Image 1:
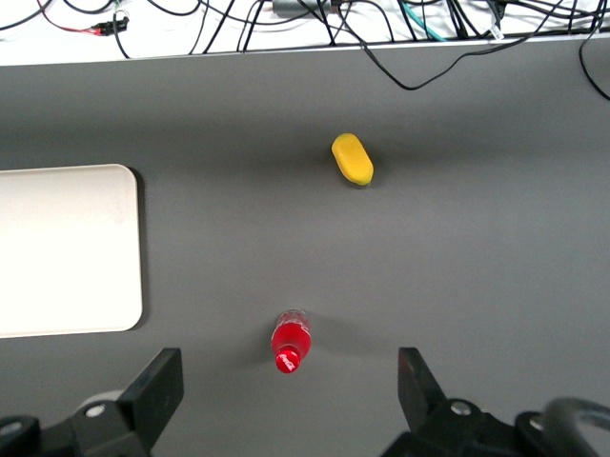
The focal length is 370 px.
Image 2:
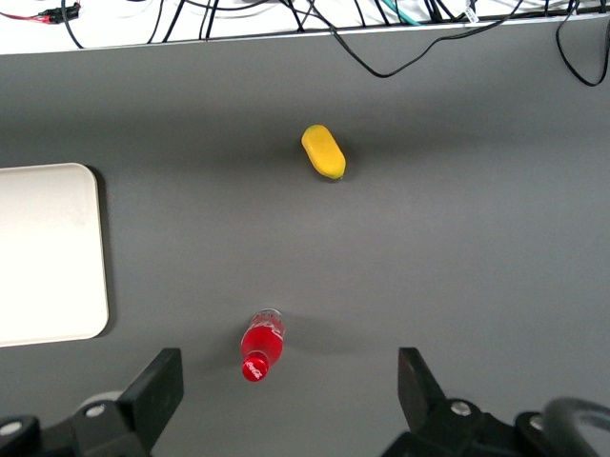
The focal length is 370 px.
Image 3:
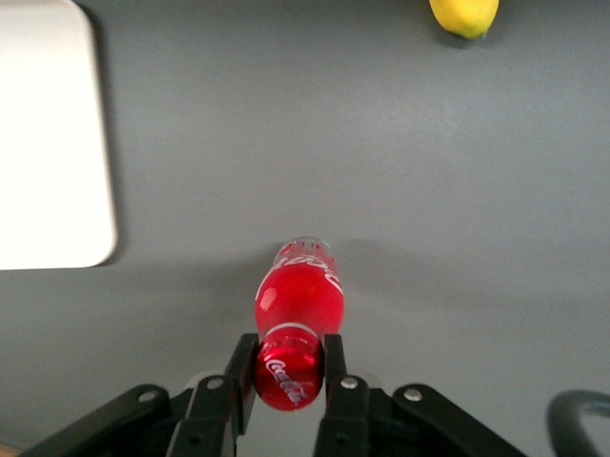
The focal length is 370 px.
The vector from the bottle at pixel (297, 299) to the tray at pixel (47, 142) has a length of 34 centimetres.
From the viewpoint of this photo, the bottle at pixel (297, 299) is 19 centimetres away.
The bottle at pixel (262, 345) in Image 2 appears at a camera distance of 43 centimetres.
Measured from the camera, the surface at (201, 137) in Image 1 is 60 centimetres away.
